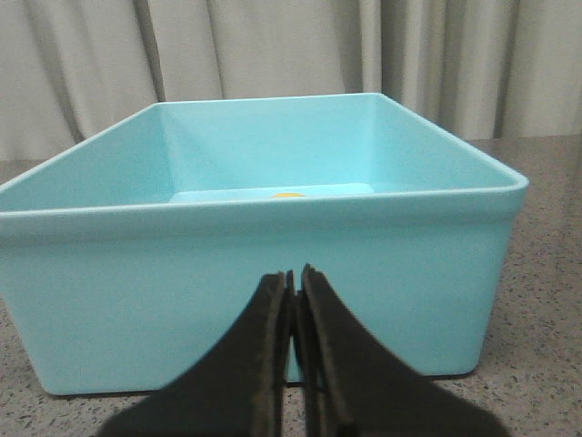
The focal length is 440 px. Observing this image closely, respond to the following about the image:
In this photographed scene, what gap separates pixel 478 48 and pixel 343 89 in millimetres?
204

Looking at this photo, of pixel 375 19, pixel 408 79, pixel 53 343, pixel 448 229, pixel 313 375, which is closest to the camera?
pixel 313 375

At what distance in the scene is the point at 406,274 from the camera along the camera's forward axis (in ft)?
0.647

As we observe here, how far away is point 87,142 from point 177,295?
0.531 ft

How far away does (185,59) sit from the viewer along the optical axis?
2.073 ft

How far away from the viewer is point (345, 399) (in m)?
0.062

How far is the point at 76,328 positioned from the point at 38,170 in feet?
0.305

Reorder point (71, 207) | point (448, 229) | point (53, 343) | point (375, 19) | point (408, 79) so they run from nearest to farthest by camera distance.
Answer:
point (448, 229) → point (53, 343) → point (71, 207) → point (375, 19) → point (408, 79)

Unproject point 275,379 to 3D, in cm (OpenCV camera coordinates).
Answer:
(-0.3, 3.1, 7.6)

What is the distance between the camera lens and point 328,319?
0.300 feet

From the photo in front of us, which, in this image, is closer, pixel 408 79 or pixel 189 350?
pixel 189 350

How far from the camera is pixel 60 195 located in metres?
0.264

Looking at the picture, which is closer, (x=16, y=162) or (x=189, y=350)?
(x=189, y=350)

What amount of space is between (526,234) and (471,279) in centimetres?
21.3

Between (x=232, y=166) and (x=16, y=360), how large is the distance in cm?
28.8

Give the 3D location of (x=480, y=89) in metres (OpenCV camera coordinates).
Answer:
(0.282, -0.162, 0.670)

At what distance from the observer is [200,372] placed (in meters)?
0.071

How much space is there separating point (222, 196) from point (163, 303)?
0.973 ft

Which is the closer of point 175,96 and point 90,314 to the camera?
point 90,314

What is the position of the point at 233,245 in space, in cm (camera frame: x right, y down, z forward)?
(-2.5, 2.0, 18.9)

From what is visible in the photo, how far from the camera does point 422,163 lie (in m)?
0.318

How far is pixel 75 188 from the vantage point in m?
0.283

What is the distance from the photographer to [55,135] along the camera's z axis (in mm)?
681
